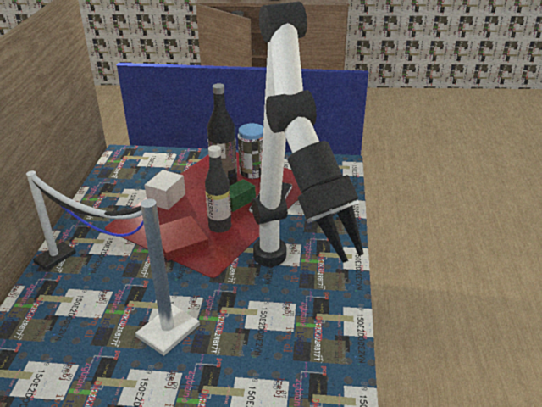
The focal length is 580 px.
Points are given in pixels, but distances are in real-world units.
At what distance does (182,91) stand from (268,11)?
1041 millimetres

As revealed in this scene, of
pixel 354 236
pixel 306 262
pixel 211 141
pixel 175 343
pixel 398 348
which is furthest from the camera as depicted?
pixel 398 348

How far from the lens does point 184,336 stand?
3.898 feet

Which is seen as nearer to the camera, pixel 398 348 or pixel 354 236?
pixel 354 236

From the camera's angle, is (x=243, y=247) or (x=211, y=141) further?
(x=211, y=141)

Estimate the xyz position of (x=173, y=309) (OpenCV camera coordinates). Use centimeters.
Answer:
(-21.1, 22.7, 124.1)

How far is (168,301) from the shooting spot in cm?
114.8

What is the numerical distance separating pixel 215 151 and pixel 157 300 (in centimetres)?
39.4

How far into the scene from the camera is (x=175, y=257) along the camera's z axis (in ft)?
4.582

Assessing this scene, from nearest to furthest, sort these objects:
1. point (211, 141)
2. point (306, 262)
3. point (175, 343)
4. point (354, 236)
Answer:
point (354, 236) → point (175, 343) → point (306, 262) → point (211, 141)

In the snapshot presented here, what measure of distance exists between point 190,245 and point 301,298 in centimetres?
30.7

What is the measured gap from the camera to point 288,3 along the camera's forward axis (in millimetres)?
987

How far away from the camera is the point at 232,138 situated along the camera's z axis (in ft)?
5.133

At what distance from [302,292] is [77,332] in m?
0.492

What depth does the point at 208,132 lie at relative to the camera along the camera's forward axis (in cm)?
155.6

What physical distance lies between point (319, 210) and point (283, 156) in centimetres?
32.8

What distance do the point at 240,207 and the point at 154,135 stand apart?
2.155 feet

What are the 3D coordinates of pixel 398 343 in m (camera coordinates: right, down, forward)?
(0.470, 0.516, 2.121)

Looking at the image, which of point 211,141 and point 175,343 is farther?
point 211,141

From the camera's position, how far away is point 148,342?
3.833 ft

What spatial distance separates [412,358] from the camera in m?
2.066

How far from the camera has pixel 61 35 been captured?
1.531 metres

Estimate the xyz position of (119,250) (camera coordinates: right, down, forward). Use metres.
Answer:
(-0.375, 0.117, 1.428)
